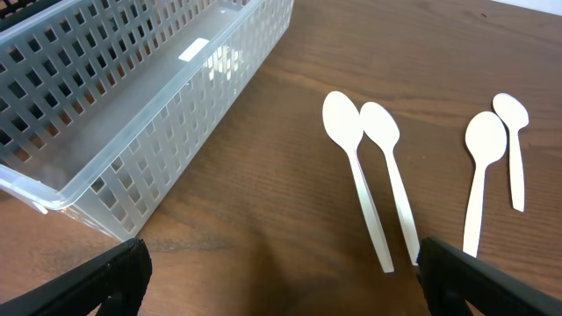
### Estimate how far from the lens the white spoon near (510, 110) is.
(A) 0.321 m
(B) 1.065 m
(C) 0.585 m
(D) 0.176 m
(A) 0.321 m

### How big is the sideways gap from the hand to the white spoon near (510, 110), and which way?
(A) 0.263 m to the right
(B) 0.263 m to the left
(A) 0.263 m to the right

